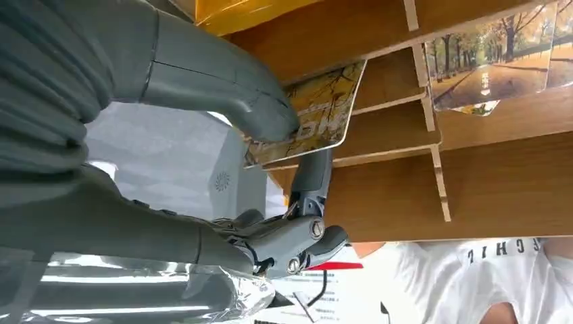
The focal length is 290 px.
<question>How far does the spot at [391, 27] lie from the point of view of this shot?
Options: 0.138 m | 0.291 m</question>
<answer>0.138 m</answer>
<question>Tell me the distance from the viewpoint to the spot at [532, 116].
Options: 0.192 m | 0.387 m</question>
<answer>0.192 m</answer>
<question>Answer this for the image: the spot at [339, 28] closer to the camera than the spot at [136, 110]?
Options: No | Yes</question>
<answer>Yes</answer>
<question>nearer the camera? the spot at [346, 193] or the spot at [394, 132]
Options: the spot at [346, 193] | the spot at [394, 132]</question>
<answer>the spot at [394, 132]</answer>
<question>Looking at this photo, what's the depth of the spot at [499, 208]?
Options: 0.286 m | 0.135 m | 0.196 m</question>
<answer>0.196 m</answer>
